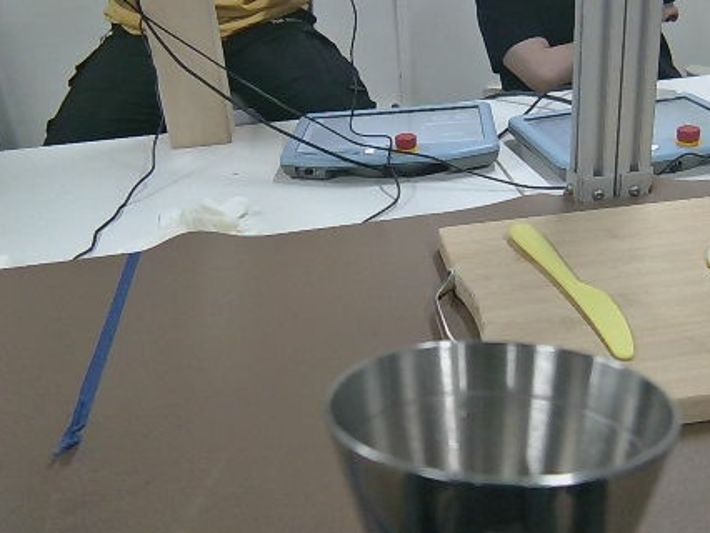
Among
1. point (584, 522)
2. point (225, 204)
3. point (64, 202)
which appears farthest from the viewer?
point (64, 202)

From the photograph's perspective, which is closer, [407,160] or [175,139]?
[407,160]

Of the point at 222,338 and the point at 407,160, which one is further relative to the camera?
the point at 407,160

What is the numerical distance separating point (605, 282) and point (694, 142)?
55.1 centimetres

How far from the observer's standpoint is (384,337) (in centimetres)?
49.5

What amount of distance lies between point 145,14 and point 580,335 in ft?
2.995

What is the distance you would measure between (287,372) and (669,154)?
0.664 m

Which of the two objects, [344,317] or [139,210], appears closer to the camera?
[344,317]

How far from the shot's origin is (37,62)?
92.54 inches

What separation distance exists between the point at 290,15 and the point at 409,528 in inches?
61.06

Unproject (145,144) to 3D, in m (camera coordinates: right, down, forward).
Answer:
(-0.329, -0.195, 1.255)

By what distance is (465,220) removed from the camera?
63.3 cm

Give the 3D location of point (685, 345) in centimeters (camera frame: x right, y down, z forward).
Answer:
(18.5, 4.5, 42.2)

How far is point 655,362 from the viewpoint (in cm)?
41.1

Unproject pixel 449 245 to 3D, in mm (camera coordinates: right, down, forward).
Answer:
(68, -15, 559)

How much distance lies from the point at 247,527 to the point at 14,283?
1.129ft

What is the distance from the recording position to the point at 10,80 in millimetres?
2358

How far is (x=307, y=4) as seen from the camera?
64.88 inches

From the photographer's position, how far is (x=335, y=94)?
146.7 cm

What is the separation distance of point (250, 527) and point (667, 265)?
314mm

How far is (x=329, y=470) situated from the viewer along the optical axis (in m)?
0.392

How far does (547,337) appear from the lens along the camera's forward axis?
1.450 ft

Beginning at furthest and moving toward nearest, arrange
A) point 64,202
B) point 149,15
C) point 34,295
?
point 149,15
point 64,202
point 34,295
